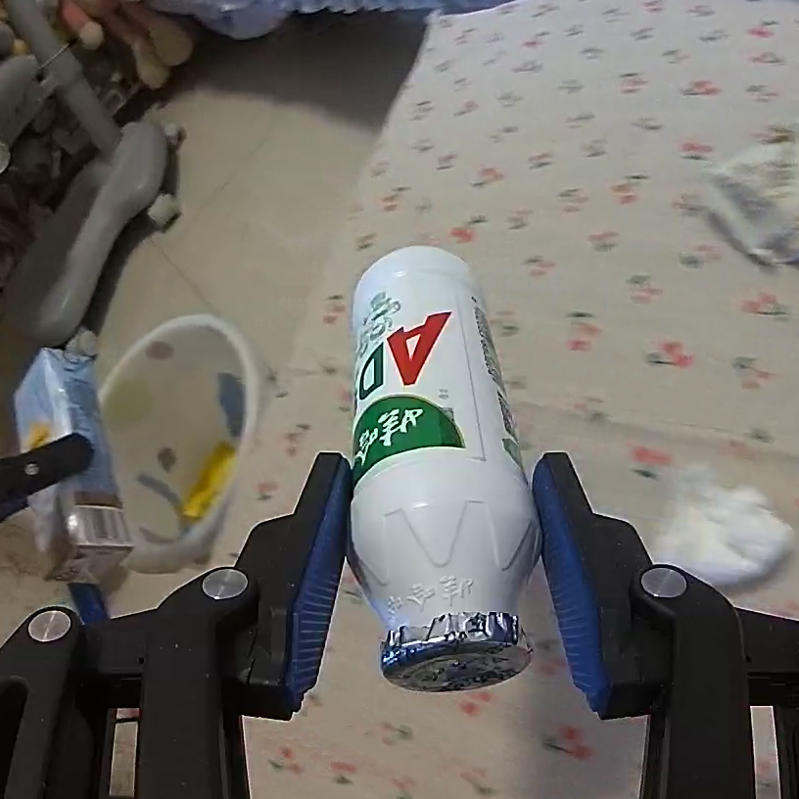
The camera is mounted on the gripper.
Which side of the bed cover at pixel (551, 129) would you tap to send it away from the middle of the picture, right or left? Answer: left
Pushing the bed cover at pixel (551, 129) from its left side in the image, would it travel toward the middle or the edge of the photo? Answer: the edge
